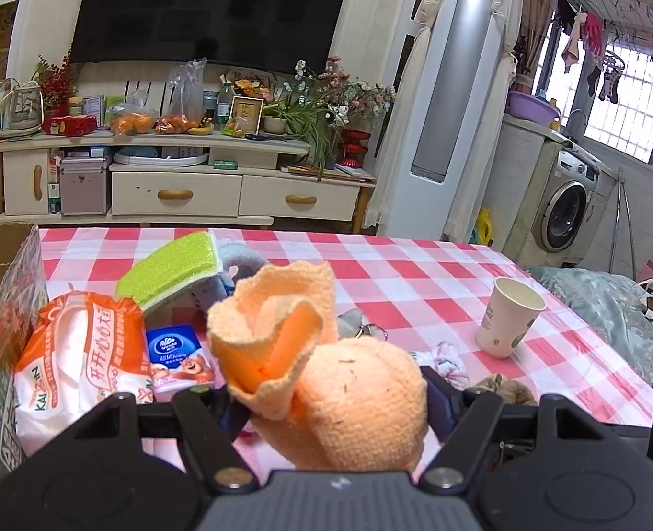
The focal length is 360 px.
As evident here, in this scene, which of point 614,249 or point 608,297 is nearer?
point 608,297

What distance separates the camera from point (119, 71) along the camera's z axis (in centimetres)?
115.5

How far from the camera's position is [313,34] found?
52.24 inches

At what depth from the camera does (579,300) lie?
0.739 meters

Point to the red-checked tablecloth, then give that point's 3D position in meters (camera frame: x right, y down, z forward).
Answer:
[418, 284], at (0.130, 0.026, 0.491)

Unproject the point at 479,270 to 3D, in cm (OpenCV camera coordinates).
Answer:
(26.8, 0.6, 58.9)

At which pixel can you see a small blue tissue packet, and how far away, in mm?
(174, 351), 247 mm

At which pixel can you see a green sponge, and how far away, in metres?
(174, 265), 0.294 metres

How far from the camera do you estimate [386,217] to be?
1557 millimetres

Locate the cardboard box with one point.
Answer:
(11, 298)

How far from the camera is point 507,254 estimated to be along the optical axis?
178.4cm

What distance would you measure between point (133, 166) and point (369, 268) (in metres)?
1.070

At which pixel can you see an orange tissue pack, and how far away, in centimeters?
(83,356), 16.5 centimeters

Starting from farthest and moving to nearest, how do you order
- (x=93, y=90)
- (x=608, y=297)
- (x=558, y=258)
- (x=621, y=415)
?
(x=558, y=258)
(x=93, y=90)
(x=608, y=297)
(x=621, y=415)

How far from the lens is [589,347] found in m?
0.446

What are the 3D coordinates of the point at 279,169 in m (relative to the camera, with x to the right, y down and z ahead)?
(-0.194, -0.394, 1.418)

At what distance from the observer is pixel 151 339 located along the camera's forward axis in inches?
9.89

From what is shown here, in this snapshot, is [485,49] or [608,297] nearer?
[608,297]

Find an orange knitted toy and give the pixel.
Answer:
(294, 336)

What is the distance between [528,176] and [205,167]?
1.559m

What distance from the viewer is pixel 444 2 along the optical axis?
1.145m

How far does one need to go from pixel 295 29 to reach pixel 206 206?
85.2cm

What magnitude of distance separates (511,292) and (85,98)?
155.6 centimetres
